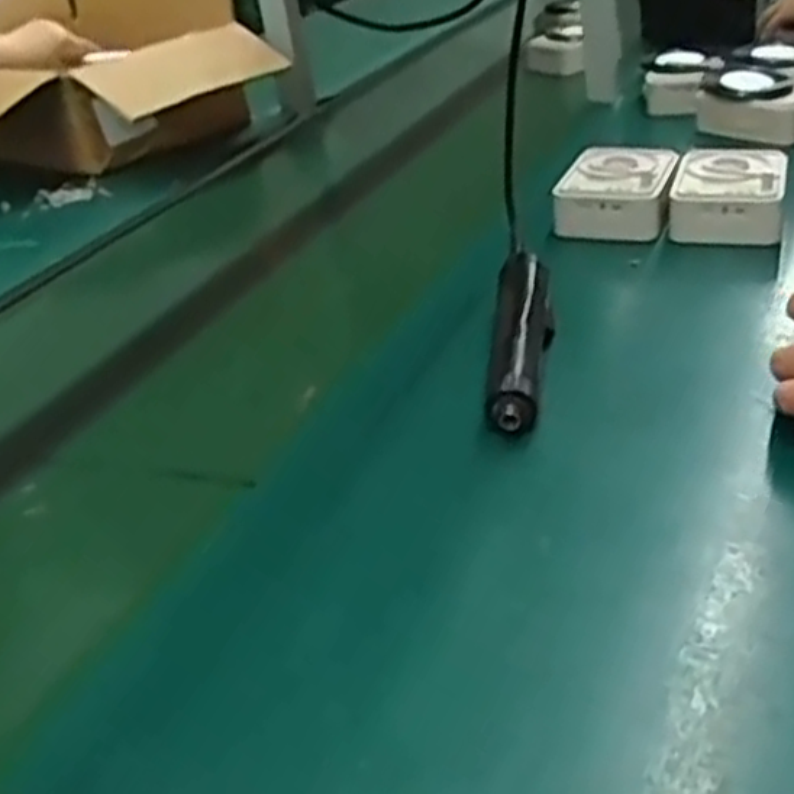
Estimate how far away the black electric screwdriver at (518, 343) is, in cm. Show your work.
Opposite edges: (531, 253), (508, 436)
True size across the view ≈ 13.2 cm
Size in the image = √((531 - 508)² + (436 - 253)²) = 184 px
Focal length ≈ 1030 px
Depth = focal length · true size / size in the image = 1030 · 13.2 / 184 = 73.9 cm
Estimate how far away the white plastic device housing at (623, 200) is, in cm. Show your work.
Opposite edges: (551, 192), (667, 192)
True size across the view ≈ 11.0 cm
Size in the image = 667 - 551 = 116 px
Depth = focal length · true size / size in the image = 1030 · 11.0 / 116 = 97.7 cm
